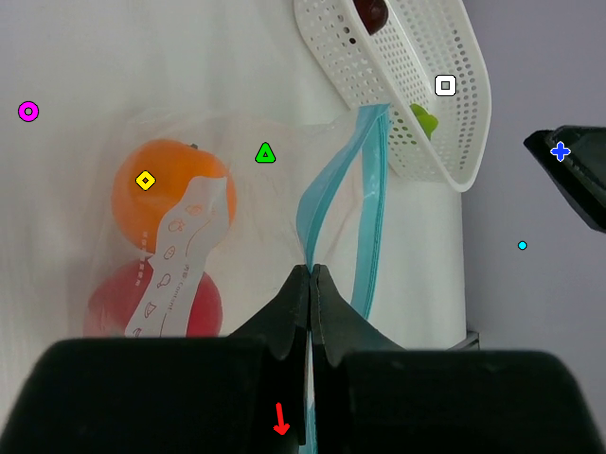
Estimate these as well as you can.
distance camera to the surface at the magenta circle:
22.7 centimetres
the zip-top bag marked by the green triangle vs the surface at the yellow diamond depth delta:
14.1 centimetres
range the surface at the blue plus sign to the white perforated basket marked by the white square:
43.4 centimetres
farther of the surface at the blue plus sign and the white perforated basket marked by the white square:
the white perforated basket marked by the white square
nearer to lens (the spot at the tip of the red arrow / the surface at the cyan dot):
the spot at the tip of the red arrow
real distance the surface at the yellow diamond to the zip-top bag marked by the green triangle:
15.8 centimetres
